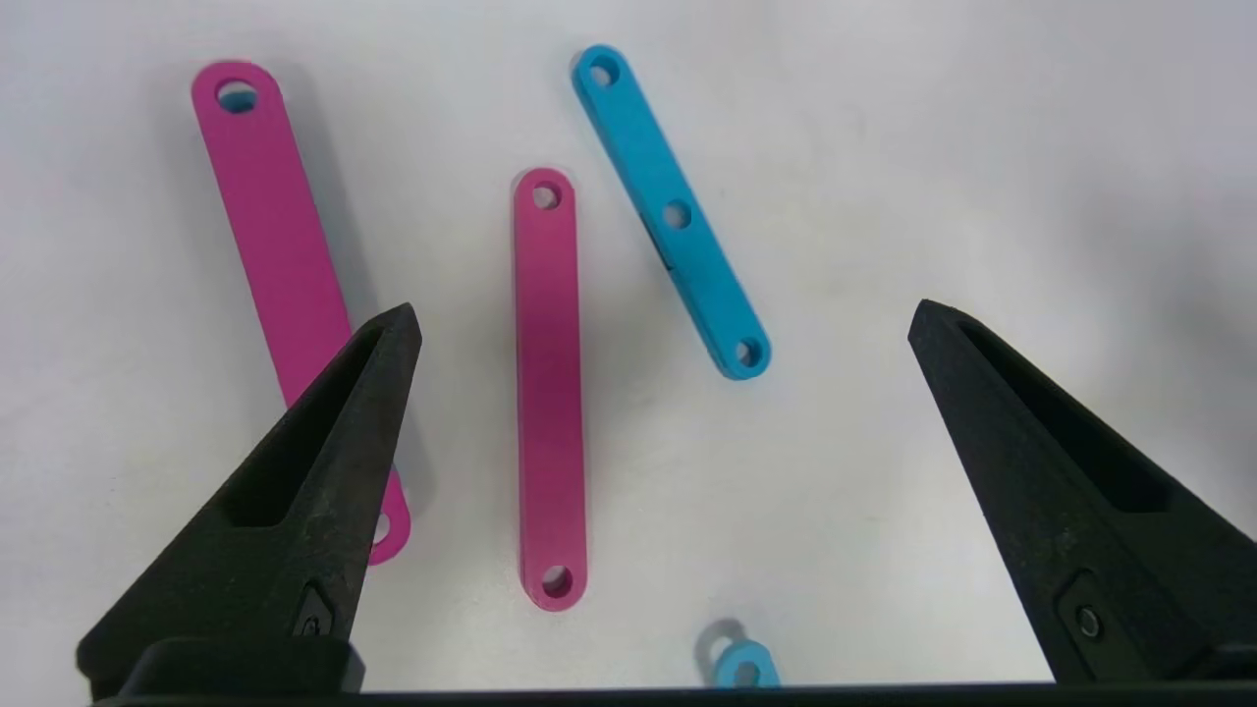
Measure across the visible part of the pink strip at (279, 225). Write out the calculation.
Real span ≈ 2.0 cm
Edge pixels: (236, 239), (316, 214)
Apparent span = √((316 − 236)² + (239 − 214)²) = 84 px
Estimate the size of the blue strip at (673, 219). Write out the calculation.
Real span ≈ 11.5 cm
Edge pixels: (587, 49), (754, 376)
Apparent span = √((754 − 587)² + (376 − 49)²) = 367 px
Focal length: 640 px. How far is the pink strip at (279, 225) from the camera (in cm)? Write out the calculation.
Distance from the camera = focal length × real span ÷ apparent span = 640 × 2.0 ÷ 84 = 15.2 cm
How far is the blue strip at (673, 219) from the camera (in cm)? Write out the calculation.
Distance from the camera = focal length × real span ÷ apparent span = 640 × 11.5 ÷ 367 = 20.1 cm
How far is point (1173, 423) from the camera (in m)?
0.289
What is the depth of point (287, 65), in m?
0.171
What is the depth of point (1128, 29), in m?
0.309
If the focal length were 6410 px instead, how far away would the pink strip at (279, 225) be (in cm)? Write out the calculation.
Distance from the camera = focal length × real span ÷ apparent span = 6410 × 2.0 ÷ 84 = 152.6 cm
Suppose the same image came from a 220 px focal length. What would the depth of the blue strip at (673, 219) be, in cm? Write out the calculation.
Distance from the camera = focal length × real span ÷ apparent span = 220 × 11.5 ÷ 367 = 6.9 cm
